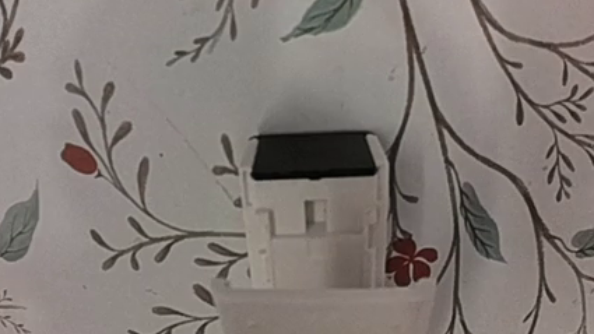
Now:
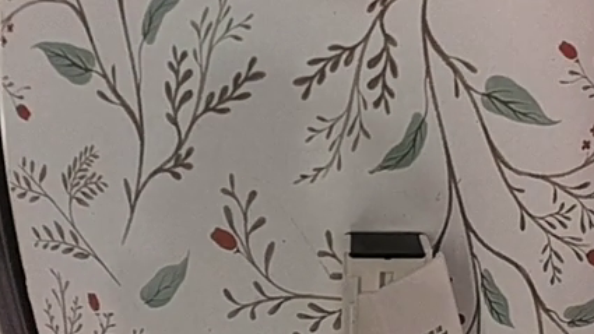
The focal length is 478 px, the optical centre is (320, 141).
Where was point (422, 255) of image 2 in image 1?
[372, 170]
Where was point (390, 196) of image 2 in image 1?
[317, 75]
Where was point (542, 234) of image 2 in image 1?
[548, 129]
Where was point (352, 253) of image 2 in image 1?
[258, 174]
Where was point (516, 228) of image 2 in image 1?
[510, 121]
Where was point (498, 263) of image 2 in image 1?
[484, 173]
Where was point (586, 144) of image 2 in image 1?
out of view
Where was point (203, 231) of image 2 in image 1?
[51, 150]
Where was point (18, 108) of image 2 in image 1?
out of view
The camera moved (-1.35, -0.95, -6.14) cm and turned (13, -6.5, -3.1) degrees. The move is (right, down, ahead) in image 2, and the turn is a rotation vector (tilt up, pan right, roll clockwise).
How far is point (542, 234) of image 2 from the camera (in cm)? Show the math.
In image 1: (548, 129)
Lens distortion: too large to triangulate
Estimated depth: about 16.7 cm
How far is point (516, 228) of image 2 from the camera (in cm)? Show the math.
In image 1: (510, 121)
Lens distortion: too large to triangulate
Estimated depth: about 16.8 cm
